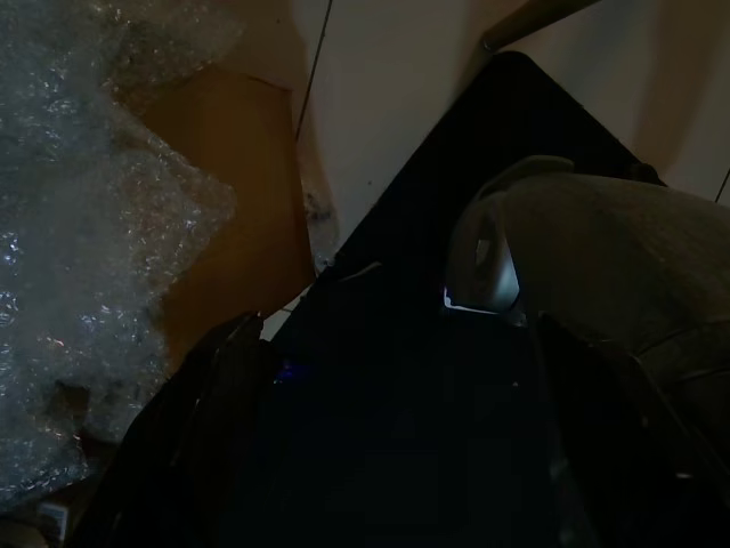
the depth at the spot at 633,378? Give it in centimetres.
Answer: 7.8 centimetres
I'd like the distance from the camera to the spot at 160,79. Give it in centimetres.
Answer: 31.4 centimetres
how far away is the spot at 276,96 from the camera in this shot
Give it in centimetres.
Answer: 48.0 centimetres
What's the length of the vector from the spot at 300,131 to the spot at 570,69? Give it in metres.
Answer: 0.369 metres
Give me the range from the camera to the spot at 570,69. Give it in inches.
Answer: 24.4 inches
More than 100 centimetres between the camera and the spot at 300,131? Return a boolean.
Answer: false
